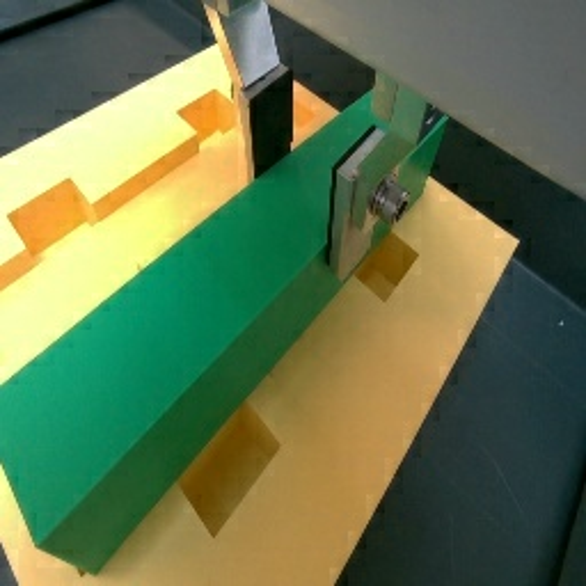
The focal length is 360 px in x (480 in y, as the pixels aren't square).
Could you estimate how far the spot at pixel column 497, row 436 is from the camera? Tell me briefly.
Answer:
About 7.7 inches from the camera.
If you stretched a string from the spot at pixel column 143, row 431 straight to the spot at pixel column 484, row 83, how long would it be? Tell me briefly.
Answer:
Somewhere around 3.6 inches.
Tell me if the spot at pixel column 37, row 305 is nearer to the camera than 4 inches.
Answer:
no
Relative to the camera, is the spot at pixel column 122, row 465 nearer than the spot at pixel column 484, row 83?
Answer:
no
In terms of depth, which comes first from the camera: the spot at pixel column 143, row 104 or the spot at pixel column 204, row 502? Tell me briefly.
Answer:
The spot at pixel column 204, row 502 is in front.
